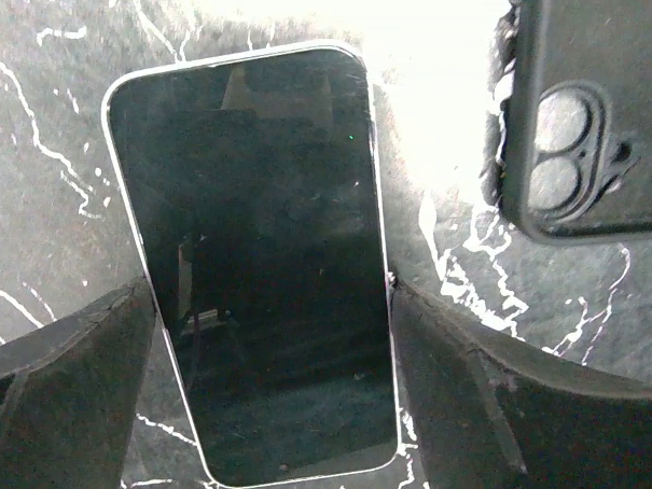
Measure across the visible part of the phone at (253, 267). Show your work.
Actual size ~ 7.0 cm
Edges: (151, 282), (384, 250)
Apparent size = sqrt((384 - 151)**2 + (282 - 250)**2) = 235 px
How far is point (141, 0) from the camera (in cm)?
11.7
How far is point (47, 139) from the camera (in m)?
0.131
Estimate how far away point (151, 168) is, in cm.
12.7
